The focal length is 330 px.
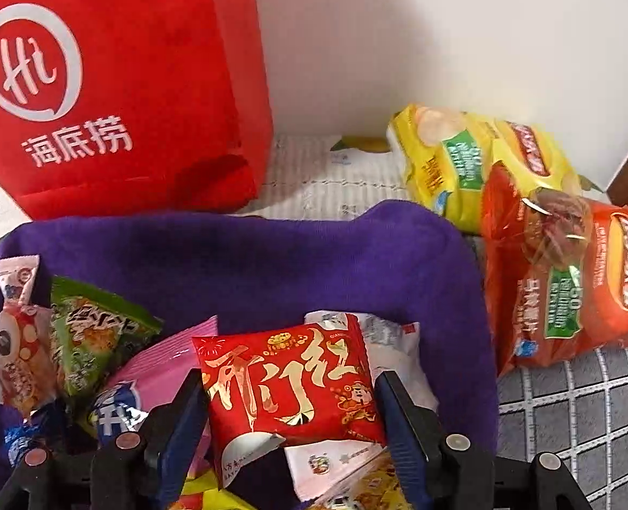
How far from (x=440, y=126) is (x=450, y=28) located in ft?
0.330

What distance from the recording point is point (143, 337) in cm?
16.6

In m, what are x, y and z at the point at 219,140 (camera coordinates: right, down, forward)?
(-0.053, -0.066, 0.177)

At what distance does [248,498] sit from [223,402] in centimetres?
8.7

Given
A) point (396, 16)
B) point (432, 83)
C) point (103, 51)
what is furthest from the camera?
point (432, 83)

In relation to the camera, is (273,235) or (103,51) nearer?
(103,51)

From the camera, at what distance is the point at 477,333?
0.480 ft

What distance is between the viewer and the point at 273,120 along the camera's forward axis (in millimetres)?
289

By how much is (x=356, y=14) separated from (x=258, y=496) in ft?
1.077

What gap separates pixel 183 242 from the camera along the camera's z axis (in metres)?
0.192

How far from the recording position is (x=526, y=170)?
0.203 m

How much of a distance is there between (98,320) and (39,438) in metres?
0.092

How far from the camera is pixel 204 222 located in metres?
0.190

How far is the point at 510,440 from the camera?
146 millimetres

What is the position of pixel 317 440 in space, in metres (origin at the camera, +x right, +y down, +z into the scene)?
(0.002, 0.056, 0.089)

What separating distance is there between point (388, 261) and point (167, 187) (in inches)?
5.77

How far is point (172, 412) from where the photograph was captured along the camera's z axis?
82 mm

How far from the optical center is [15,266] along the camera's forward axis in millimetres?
179

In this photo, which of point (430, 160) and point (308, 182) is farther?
point (308, 182)

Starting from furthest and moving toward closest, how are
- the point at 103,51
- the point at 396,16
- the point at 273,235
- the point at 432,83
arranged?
the point at 432,83, the point at 396,16, the point at 273,235, the point at 103,51

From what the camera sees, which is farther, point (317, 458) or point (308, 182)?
point (308, 182)

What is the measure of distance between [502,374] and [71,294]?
9.83 inches

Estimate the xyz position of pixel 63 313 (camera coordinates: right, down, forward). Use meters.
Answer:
(-0.137, 0.028, 0.142)
